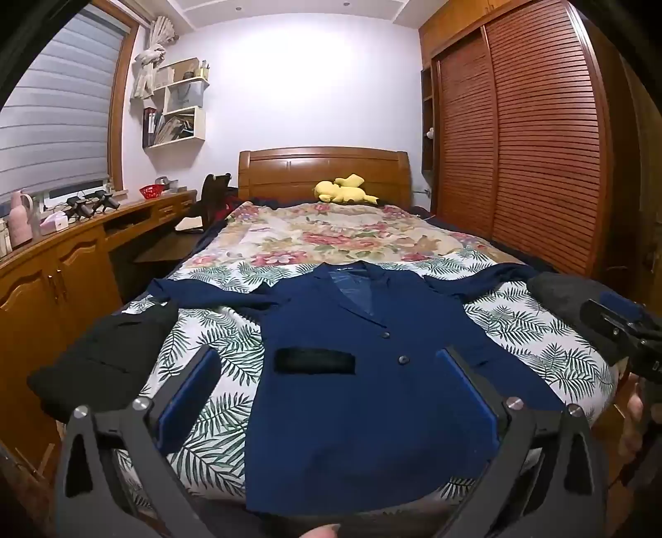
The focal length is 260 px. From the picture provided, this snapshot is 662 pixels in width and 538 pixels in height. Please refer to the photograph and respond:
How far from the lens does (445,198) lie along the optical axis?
65.97 inches

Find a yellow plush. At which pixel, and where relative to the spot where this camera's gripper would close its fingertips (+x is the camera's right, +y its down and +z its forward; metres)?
[343,189], offset (0.111, -0.687, 1.732)

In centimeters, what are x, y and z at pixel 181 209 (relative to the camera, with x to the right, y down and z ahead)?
(-115.7, -51.9, 172.3)

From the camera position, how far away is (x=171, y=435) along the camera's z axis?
0.06 metres

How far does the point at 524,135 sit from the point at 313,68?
1.80 meters

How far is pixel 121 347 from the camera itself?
0.34m

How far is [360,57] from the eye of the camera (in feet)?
5.44

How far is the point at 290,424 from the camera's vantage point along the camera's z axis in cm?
27.5

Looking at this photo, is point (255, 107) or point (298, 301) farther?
point (255, 107)

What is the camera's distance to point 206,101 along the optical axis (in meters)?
1.67

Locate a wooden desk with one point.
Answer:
[62, 257]

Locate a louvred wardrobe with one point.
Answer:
(537, 145)

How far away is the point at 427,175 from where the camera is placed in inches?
81.69

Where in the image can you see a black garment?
(104, 356)

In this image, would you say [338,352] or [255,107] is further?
[255,107]

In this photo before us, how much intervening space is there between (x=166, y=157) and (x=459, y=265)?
2.42 m

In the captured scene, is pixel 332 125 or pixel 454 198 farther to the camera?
pixel 332 125

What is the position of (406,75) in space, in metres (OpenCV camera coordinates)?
(0.719, -1.858, 1.738)

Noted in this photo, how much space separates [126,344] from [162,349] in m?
0.08

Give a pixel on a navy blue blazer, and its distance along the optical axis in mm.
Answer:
(363, 373), 365 mm

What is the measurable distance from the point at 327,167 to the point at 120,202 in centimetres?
166.7

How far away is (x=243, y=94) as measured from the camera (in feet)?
5.58
